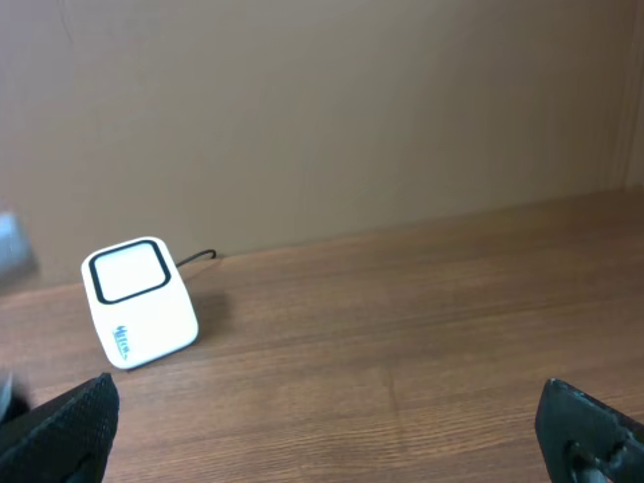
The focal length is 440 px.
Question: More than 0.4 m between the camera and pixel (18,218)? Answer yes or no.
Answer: yes

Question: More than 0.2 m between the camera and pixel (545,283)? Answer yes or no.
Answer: yes

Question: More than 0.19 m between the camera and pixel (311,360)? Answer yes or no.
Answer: yes

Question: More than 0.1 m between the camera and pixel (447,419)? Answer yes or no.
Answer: yes

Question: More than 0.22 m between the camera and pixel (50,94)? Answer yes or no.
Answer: yes

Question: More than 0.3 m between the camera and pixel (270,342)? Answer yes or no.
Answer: yes

